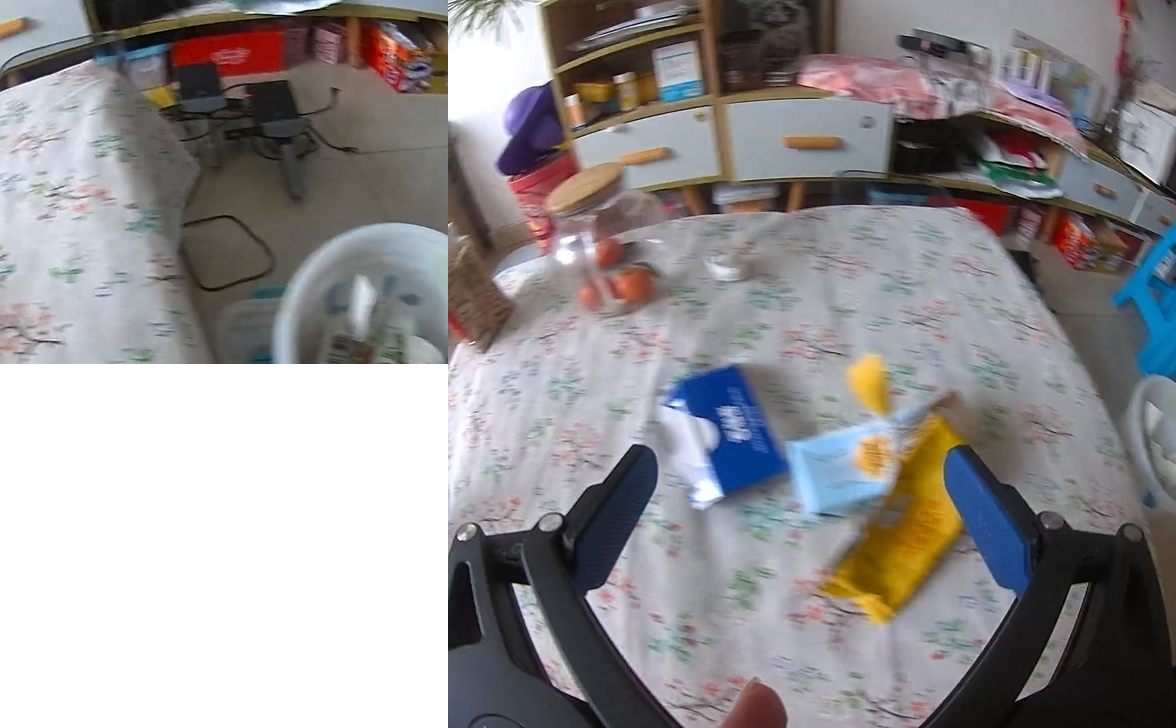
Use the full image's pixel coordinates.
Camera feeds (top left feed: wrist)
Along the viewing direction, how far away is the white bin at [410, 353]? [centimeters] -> I'd say 27.1 cm.
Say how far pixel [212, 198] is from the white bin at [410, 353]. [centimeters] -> They're about 49.0 cm apart.
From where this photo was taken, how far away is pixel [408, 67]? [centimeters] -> 92.7 cm.
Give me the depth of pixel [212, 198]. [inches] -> I'd say 28.3 in.
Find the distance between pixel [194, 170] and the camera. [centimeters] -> 57.5 cm from the camera.
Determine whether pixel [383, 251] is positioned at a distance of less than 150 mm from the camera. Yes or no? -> No.
